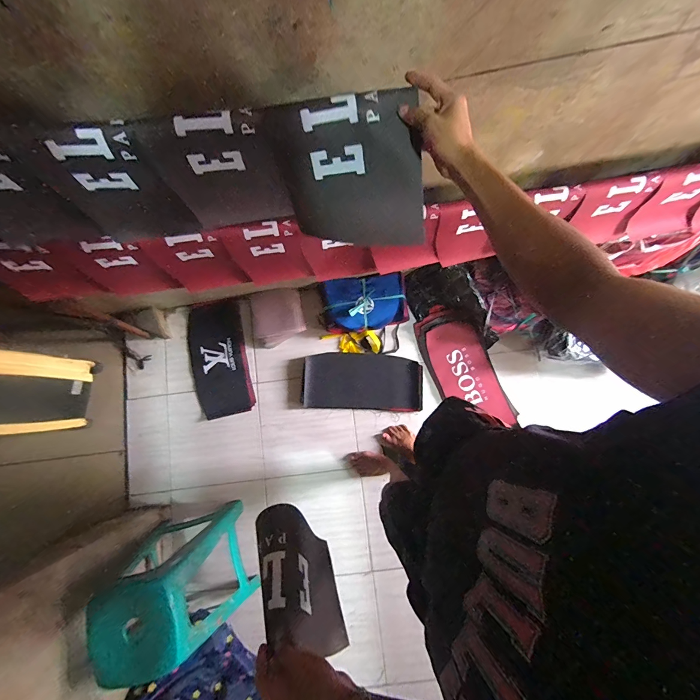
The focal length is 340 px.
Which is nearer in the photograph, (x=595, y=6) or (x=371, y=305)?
(x=595, y=6)

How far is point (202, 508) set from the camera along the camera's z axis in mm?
1303

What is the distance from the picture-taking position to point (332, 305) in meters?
1.351

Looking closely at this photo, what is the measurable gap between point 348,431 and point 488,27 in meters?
1.196

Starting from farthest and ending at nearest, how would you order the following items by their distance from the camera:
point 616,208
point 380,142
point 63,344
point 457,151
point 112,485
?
point 112,485
point 63,344
point 616,208
point 380,142
point 457,151

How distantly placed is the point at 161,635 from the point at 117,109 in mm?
1336

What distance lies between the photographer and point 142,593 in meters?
1.036

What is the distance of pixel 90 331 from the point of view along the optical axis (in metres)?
1.311

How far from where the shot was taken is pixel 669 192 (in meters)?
0.799

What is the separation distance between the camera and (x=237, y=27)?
44.4cm

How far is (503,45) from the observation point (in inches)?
19.60

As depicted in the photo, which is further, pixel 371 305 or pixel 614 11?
pixel 371 305

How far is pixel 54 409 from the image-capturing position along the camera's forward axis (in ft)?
3.925

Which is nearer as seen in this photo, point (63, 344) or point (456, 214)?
point (456, 214)

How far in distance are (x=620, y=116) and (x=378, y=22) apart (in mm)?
493

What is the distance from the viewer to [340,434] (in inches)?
53.50

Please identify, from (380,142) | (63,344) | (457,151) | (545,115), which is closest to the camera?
(457,151)

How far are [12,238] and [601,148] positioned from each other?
1224mm

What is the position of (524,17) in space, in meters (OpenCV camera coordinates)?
(0.239, -0.456, 0.461)

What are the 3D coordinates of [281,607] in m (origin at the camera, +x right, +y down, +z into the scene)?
(-0.099, 0.372, 0.487)

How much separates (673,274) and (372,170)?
1.288m

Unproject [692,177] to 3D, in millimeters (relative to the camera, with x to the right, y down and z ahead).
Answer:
(767, -386, 753)

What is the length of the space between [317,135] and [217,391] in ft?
3.804
